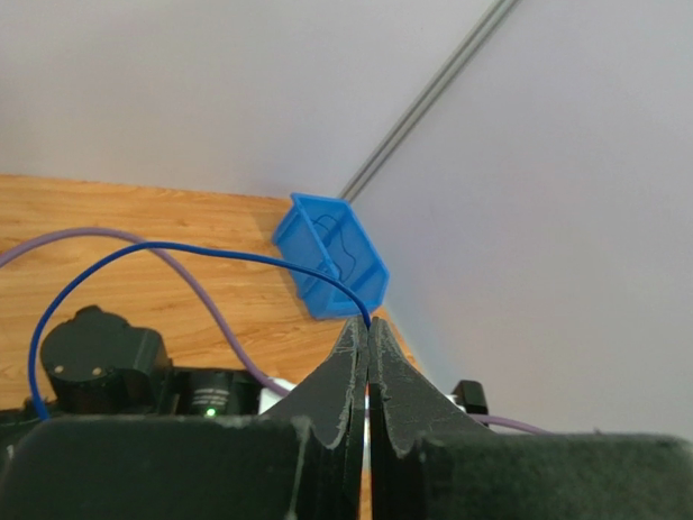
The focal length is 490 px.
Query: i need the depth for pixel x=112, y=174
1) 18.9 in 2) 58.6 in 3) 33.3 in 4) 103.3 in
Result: 3
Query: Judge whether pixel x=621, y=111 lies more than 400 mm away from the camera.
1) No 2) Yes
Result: 2
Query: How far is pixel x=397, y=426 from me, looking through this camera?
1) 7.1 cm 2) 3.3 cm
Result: 1
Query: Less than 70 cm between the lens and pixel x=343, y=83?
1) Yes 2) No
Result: 2
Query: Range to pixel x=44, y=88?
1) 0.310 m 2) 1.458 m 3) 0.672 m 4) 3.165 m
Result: 3
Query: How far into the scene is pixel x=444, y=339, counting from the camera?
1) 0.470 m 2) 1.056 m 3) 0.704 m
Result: 2
